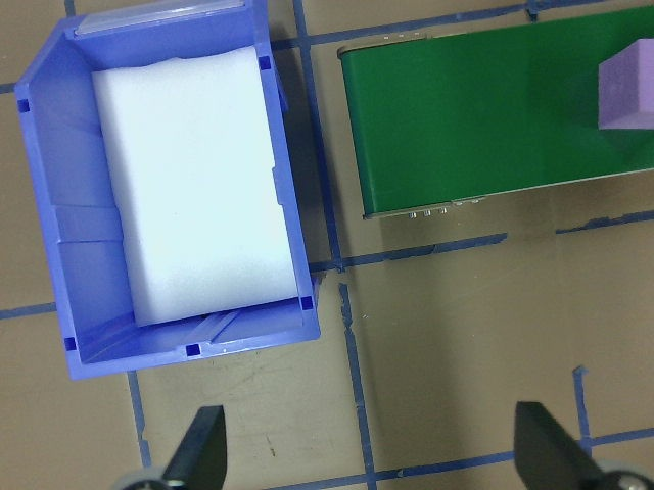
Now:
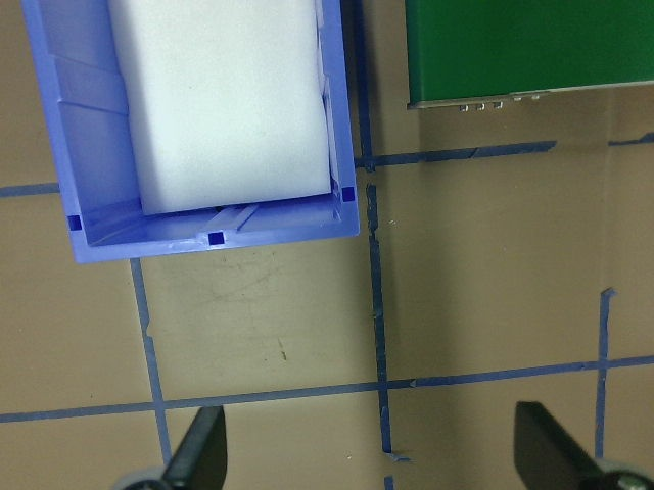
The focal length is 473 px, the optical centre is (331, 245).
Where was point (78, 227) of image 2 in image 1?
[73, 347]
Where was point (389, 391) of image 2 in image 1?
[378, 482]
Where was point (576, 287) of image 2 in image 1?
[547, 367]
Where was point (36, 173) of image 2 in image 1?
[44, 294]
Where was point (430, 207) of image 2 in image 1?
[399, 301]
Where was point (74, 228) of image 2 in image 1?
[69, 348]
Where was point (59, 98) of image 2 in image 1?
[59, 239]
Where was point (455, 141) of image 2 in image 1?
[414, 240]
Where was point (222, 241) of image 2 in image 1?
[198, 352]
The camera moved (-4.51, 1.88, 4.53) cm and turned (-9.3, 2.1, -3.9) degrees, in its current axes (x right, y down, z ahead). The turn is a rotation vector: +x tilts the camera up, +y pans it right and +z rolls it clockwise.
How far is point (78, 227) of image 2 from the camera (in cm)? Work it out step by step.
In image 1: (73, 347)
Lens distortion: small
Without the rotation = (73, 347) rotated by (9.3, -2.1, 3.9) degrees = (51, 252)
Disparity in x = 51 - 78 = -27 px
Pixels from centre = 51 - 331 = -280 px
Depth = (focal length · move right - pixels from centre · move ahead) / disparity = (473 · (-4.51) - (-280) · 4.53) / (-27) = (-2133.23 - (-1268.4)) / (-27) = -864.83 / (-27) = 32.0 cm
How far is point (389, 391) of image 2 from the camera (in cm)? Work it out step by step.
In image 1: (378, 482)
Lens distortion: small
Without the rotation = (378, 482) rotated by (9.3, -2.1, 3.9) degrees = (345, 394)
Disparity in x = 345 - 389 = -44 px
Pixels from centre = 345 - 331 = 14 px
Depth = (focal length · move right - pixels from centre · move ahead) / disparity = (473 · (-4.51) - 14 · 4.53) / (-44) = (-2133.23 - 63.42) / (-44) = -2196.65 / (-44) = 49.9 cm
